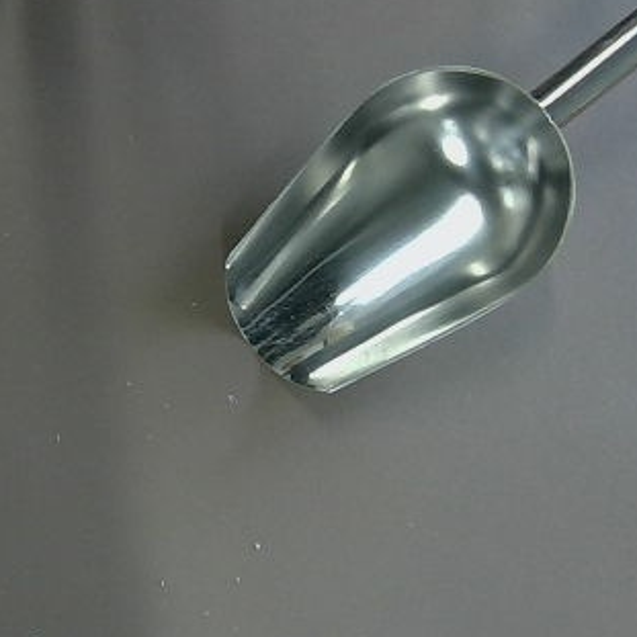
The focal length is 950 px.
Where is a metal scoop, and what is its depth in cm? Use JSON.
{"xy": [408, 232], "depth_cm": 38.2}
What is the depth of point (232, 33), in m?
0.417
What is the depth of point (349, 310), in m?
0.384
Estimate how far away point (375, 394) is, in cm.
40.5
